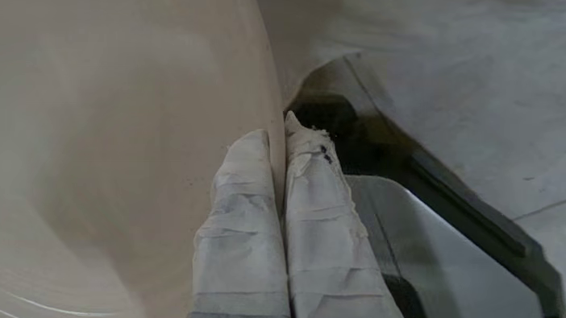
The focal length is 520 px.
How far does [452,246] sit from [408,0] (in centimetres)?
29.9

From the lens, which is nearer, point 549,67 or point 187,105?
point 187,105

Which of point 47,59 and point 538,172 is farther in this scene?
point 538,172

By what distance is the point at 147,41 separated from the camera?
5.92 inches

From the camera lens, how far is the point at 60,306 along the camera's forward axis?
0.189 m

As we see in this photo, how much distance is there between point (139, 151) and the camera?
0.553ft

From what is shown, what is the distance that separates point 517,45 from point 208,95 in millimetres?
503

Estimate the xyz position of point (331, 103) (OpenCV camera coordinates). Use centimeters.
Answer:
(5.5, -6.4, 60.8)

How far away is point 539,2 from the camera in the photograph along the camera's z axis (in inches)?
21.30

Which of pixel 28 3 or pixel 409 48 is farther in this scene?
pixel 409 48

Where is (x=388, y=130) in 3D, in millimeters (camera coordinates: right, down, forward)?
(127, -35, 646)

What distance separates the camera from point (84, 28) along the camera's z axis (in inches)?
6.20

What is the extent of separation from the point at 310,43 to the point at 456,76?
174 mm

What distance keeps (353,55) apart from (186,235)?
0.499 meters

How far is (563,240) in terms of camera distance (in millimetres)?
617

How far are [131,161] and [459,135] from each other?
51.4 centimetres

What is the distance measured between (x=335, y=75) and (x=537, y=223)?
0.955 feet

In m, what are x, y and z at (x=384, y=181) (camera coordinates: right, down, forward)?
(0.077, 0.018, 0.407)

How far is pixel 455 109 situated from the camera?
0.609 meters

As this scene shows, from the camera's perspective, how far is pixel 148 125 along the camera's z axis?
6.42 inches

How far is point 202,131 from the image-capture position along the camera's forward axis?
0.153 m
